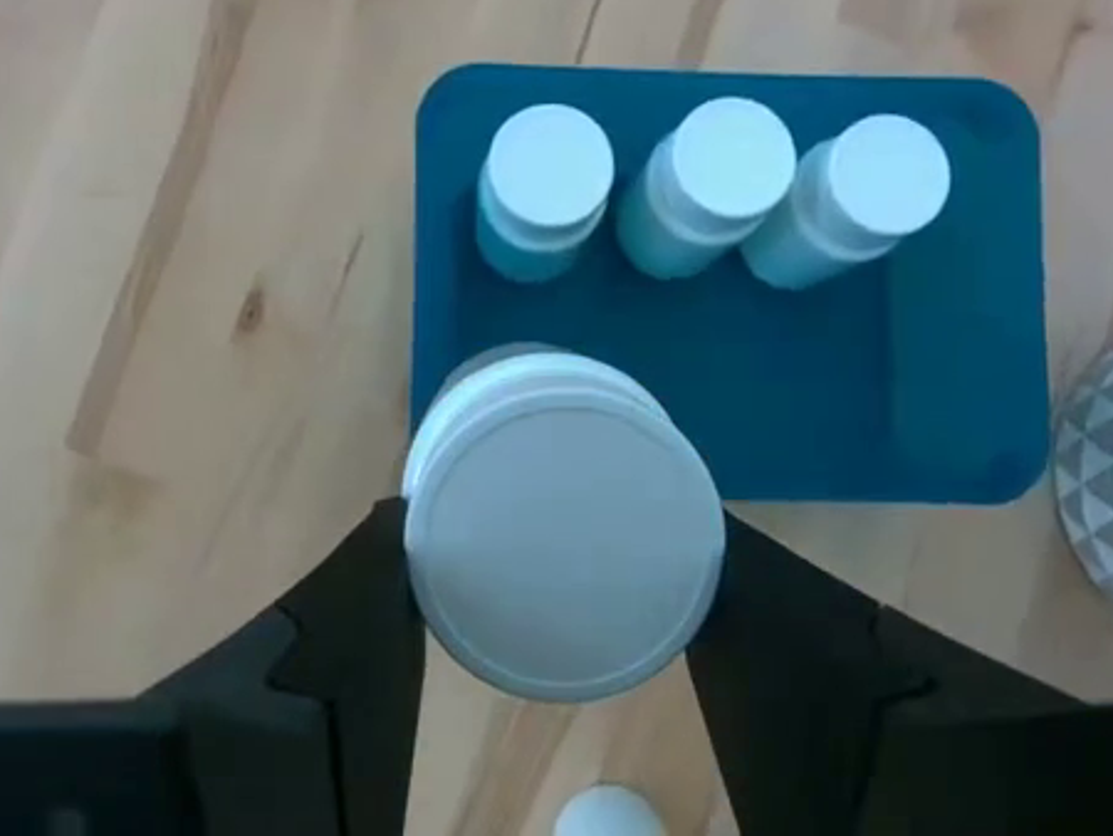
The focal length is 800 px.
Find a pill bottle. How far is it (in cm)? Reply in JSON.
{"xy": [565, 520], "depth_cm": 8.9}
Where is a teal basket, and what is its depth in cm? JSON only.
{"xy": [968, 367], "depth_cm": 24.5}
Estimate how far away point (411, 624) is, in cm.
8.5
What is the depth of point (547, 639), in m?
0.090
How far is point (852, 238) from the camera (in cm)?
23.4
